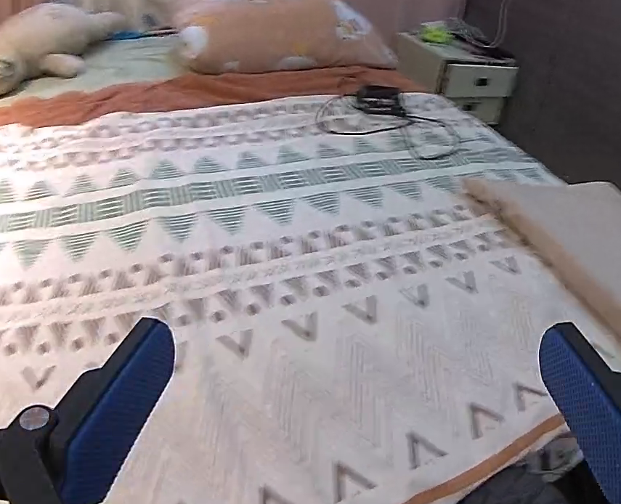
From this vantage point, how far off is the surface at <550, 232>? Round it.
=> The camera is separated from the surface at <550, 232> by 61 centimeters.
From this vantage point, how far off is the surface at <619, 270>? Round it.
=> The camera is separated from the surface at <619, 270> by 55 centimeters.
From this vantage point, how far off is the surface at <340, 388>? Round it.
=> The camera is separated from the surface at <340, 388> by 45 centimeters.
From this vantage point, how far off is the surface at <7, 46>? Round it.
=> The camera is separated from the surface at <7, 46> by 93 centimeters.
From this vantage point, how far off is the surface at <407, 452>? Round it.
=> The camera is separated from the surface at <407, 452> by 39 centimeters.
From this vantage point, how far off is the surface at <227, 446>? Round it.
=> The camera is separated from the surface at <227, 446> by 39 centimeters.
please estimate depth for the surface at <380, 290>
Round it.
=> The z-distance from the camera to the surface at <380, 290> is 56 centimeters.
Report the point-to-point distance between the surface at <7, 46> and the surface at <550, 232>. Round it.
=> The Euclidean distance from the surface at <7, 46> to the surface at <550, 232> measures 136 centimeters.
